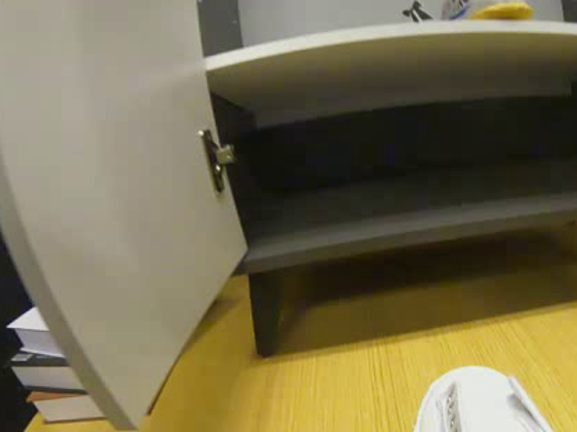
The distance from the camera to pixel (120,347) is 20.0 cm.
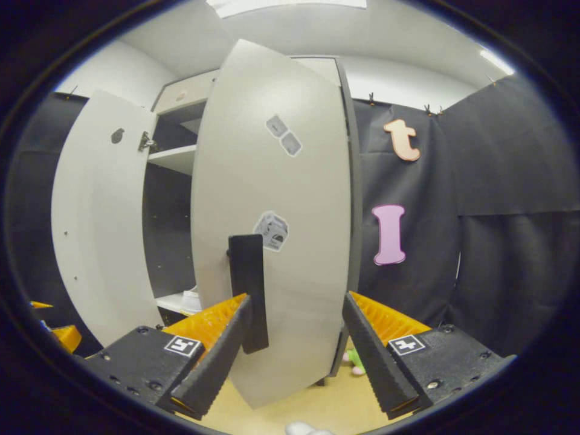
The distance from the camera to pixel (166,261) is 49.0 cm.
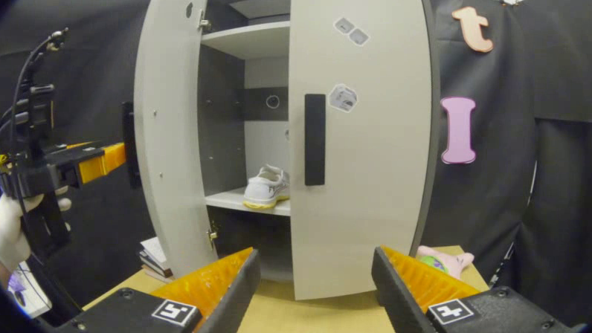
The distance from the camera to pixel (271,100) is 73.0 cm.
